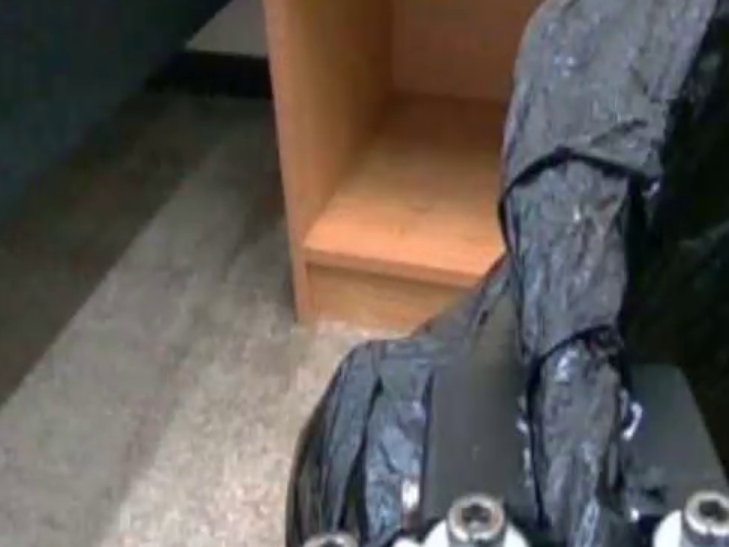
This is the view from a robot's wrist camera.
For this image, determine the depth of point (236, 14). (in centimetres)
Point (236, 14) sits about 110.4 cm away.
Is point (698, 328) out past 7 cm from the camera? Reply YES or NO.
YES
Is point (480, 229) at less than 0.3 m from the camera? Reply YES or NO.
NO
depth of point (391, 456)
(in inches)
5.2 in or so.
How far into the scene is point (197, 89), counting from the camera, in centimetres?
I'd say 116.0 cm.
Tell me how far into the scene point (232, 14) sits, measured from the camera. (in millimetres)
The depth is 1102 mm.
